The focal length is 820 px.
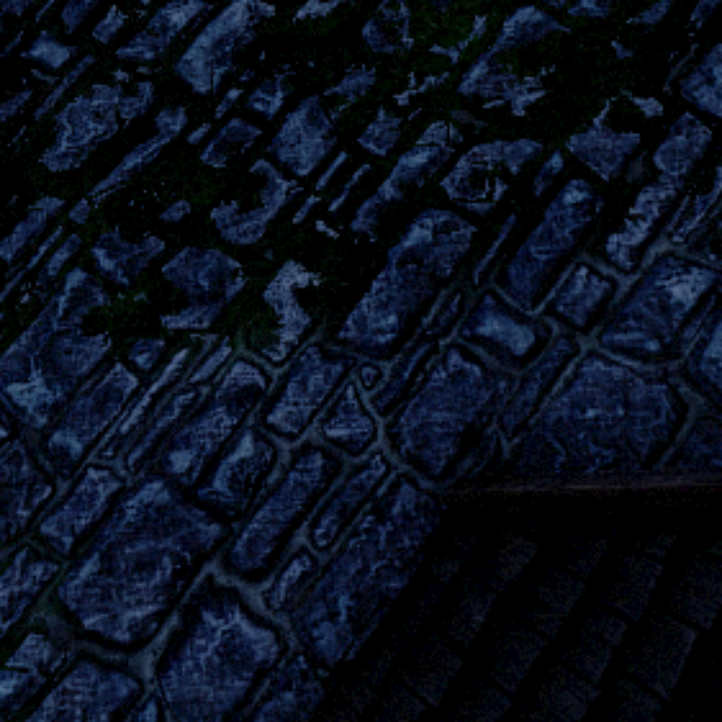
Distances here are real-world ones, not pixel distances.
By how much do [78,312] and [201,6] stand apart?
2.21 metres

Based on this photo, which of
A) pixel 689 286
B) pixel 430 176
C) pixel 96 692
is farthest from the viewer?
pixel 430 176

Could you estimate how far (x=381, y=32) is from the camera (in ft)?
16.3

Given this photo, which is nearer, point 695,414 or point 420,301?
point 695,414

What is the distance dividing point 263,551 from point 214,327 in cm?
123

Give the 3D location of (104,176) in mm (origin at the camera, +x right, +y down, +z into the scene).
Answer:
(-1586, -1142, 4879)

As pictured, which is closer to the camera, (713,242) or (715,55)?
(713,242)

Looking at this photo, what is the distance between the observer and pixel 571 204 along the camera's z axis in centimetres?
448

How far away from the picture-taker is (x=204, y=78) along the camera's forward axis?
5.02 metres

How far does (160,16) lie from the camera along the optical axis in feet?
17.1

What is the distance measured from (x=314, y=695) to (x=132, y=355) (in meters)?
1.98

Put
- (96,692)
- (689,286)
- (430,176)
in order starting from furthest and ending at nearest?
(430,176) > (689,286) > (96,692)

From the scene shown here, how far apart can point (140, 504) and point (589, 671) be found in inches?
88.9

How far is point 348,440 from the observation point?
166 inches

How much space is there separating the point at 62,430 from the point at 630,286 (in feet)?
10.2

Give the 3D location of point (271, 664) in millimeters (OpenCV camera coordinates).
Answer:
(-436, 1408, 3932)

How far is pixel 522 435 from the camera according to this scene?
13.6ft

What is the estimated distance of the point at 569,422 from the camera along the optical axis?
4.13m

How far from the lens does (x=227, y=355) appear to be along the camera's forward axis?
4430mm

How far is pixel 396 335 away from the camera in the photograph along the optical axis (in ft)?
14.3

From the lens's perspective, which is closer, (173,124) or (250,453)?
(250,453)

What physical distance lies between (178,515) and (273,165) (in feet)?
6.77

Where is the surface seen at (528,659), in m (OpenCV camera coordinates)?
(0.66, 1.19, 3.45)
